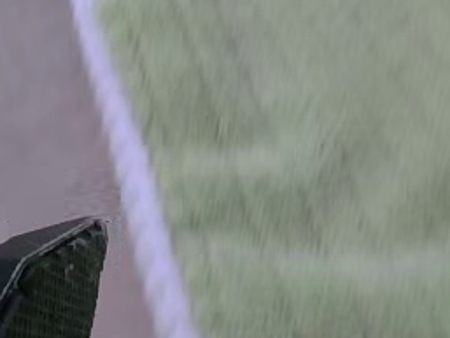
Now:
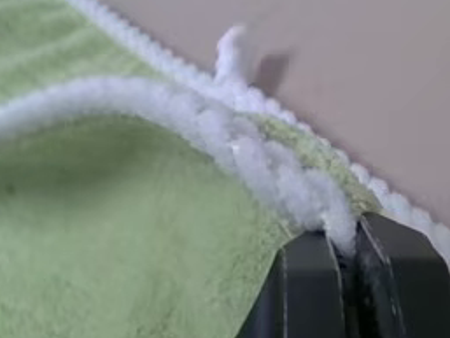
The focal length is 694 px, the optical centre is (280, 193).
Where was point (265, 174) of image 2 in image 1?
moved
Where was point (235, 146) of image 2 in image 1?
moved
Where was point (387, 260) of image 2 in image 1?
on the gripper
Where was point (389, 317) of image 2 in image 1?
on the gripper
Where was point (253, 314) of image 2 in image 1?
on the gripper
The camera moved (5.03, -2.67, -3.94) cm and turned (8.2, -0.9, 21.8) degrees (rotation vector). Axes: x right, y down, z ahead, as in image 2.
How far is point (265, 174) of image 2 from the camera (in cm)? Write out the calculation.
In image 1: it moved, so can't triangulate
Estimated depth ≈ 9.9 cm
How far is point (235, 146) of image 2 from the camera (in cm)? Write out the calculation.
In image 1: it moved, so can't triangulate
Estimated depth ≈ 10.3 cm
